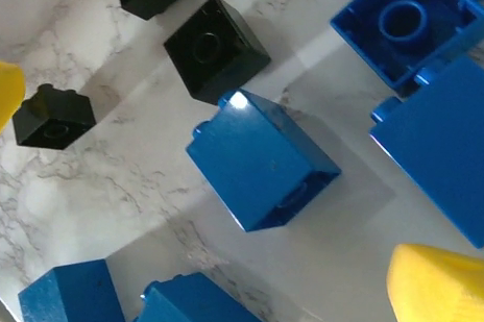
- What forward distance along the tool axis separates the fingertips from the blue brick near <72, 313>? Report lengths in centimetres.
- 5.4 centimetres.
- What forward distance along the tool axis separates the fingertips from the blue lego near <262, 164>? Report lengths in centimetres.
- 4.4 centimetres.
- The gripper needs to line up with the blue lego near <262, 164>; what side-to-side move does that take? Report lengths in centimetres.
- Right 2.4 centimetres.
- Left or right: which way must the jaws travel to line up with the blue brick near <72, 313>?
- Left.
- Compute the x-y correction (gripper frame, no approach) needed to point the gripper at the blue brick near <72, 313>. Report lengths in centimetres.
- Left 5.0 centimetres and down 8.5 centimetres.
